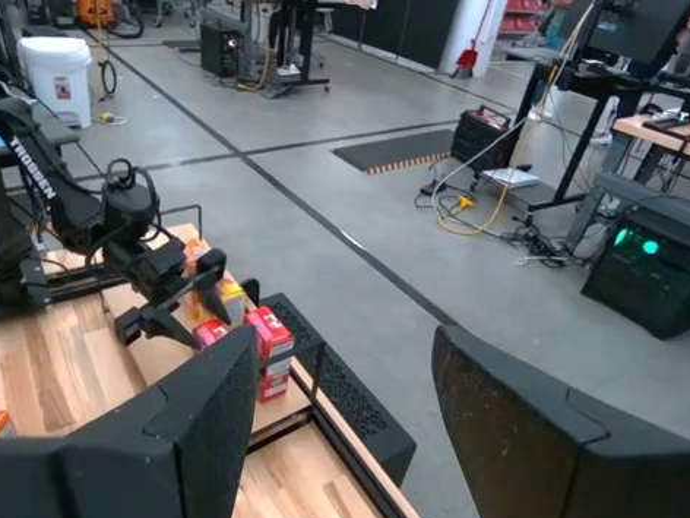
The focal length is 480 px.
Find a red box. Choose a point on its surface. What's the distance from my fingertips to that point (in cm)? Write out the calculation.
Where the fingertips would meet: pixel (348, 349), depth ≈ 10.9 cm
Red box: pixel (275, 338), depth ≈ 65.2 cm
Forward = object depth - fingertip depth = 65.2 - 10.9 = 54.3 cm
Right of the fingertips ≈ -4.8 cm
Down from the fingertips ≈ 7.7 cm
Total distance = sqrt(forward^2 + right^2 + down^2) = sqrt(54.3^2 + (-4.8)^2 + 7.7^2) = 55.1 cm
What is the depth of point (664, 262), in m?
2.211
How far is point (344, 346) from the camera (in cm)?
208.0
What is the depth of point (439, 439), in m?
1.729
